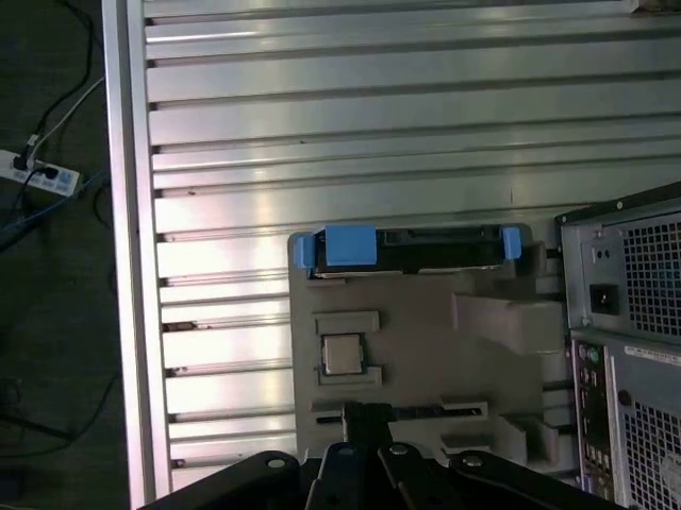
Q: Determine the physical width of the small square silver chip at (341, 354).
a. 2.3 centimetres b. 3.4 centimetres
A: b
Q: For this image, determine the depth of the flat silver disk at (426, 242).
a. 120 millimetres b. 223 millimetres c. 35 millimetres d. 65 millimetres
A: b
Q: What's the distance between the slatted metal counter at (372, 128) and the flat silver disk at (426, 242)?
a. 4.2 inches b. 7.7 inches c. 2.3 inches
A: b
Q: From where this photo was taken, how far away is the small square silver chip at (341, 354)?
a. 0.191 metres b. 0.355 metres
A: b
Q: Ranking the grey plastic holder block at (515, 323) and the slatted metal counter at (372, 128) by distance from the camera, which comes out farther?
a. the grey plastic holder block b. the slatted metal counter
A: b
